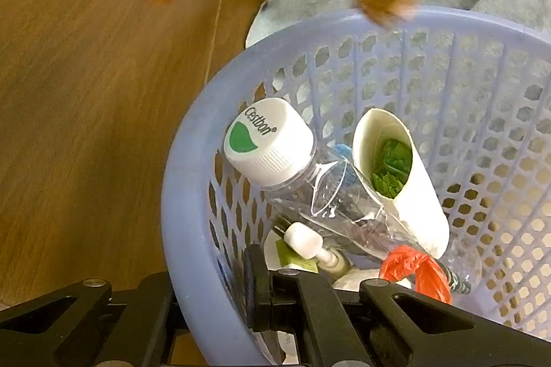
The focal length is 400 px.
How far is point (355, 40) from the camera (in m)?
0.175
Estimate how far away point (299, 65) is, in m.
0.167
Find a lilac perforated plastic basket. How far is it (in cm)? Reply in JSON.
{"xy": [544, 157], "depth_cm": 17.2}
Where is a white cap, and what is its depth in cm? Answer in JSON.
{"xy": [267, 142], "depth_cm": 13.0}
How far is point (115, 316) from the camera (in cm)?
8.0
